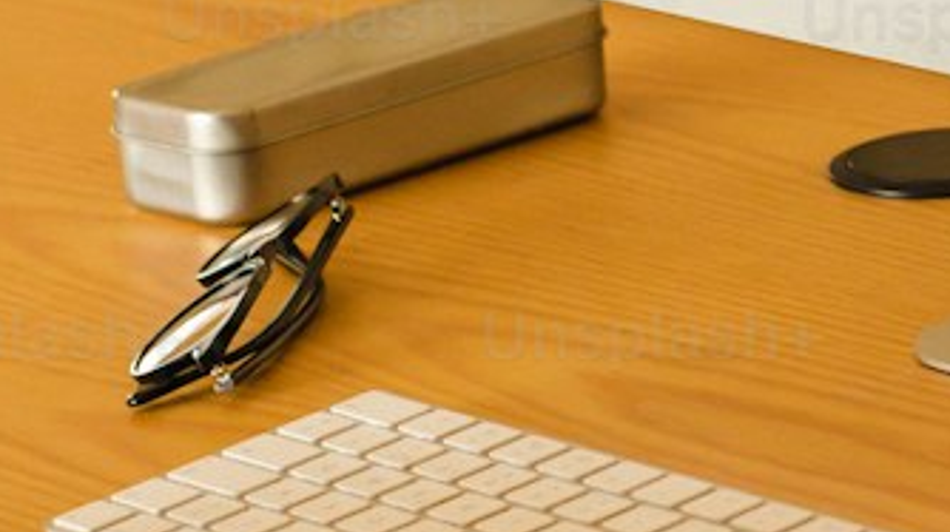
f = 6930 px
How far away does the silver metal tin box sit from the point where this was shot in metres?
2.1 metres
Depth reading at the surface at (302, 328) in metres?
2.0 metres
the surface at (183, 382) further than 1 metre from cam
yes
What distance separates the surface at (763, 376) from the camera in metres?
1.9 metres
